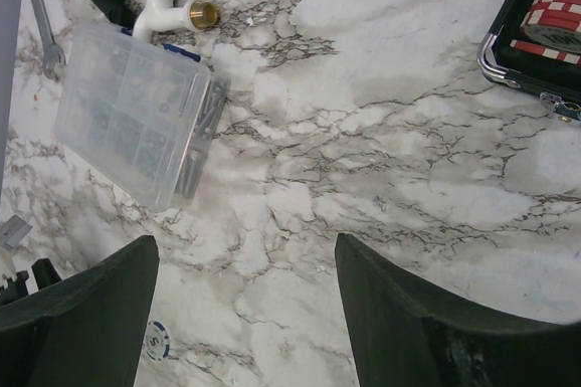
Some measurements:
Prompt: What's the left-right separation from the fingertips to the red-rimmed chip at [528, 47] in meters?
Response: Right 0.134m

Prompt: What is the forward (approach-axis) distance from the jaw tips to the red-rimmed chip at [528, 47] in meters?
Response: 0.090m

